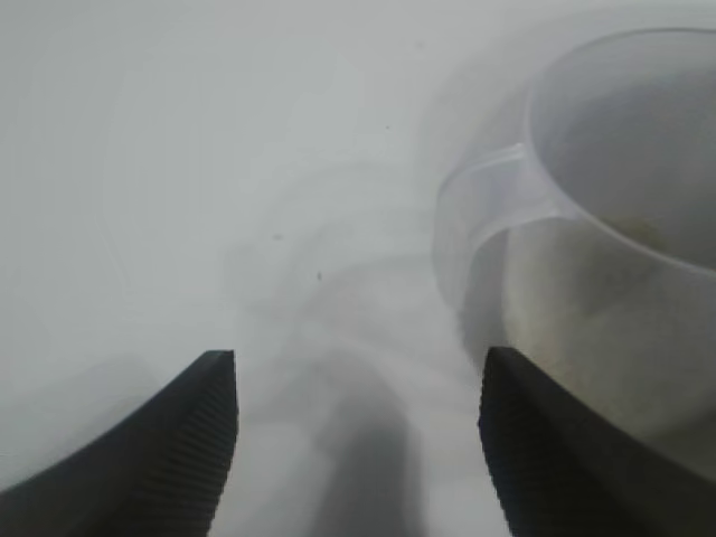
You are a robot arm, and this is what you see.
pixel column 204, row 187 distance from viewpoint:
0.235 m.
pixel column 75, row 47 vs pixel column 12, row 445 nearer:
Pixel column 12, row 445.
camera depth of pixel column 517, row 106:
0.251 m.
